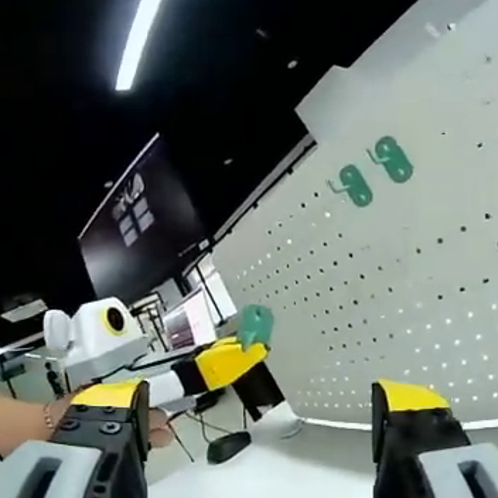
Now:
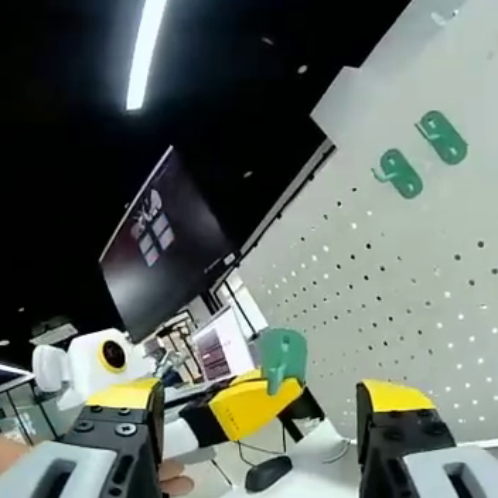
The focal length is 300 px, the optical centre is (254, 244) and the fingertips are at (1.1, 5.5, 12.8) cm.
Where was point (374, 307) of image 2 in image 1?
[332, 295]
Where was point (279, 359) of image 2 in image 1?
[251, 326]
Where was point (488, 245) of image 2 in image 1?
[447, 242]
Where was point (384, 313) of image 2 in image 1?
[341, 300]
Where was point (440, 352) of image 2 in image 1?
[397, 337]
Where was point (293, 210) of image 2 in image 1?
[269, 200]
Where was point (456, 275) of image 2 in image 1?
[416, 267]
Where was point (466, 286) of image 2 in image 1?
[425, 278]
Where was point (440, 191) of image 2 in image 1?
[389, 202]
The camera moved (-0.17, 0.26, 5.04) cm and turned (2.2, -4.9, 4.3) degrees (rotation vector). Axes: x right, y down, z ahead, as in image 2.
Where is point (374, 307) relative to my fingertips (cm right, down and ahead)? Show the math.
In image 1: (332, 295)
Lens distortion: too large to triangulate
Depth ~ 30.1 cm
Right of the camera ~ 12.9 cm
Down from the camera ~ 6.9 cm
From the fingertips = (right, down, depth) - fingertips = (12.9, 6.9, 30.1) - (1.1, 5.5, 12.8) = (11.8, 1.4, 17.3) cm
Between the fingers? no
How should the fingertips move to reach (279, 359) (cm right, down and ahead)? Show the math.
In image 1: (251, 326)
Lens distortion: too large to triangulate
Depth ~ 16.1 cm
Right of the camera ~ 1.4 cm
Down from the camera ~ 6.6 cm
From the fingertips = (right, down, depth) - fingertips = (1.4, 6.6, 16.1) - (1.1, 5.5, 12.8) = (0.3, 1.1, 3.3) cm
Between the fingers? no
